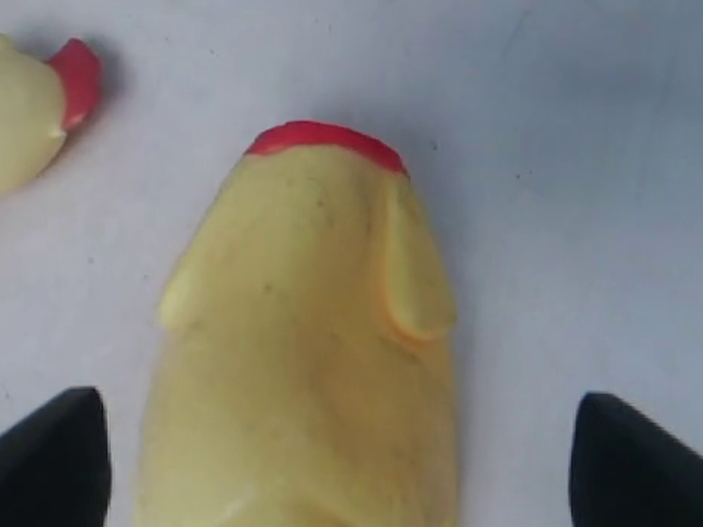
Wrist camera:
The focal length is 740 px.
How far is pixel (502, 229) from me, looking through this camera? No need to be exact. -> approximately 10 in
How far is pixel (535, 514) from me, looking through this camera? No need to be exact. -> approximately 9 in
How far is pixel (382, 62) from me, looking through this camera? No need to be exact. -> approximately 10 in
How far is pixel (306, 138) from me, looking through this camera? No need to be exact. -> approximately 8 in
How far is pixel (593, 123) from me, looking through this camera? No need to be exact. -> approximately 10 in
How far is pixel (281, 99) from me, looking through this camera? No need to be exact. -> approximately 10 in
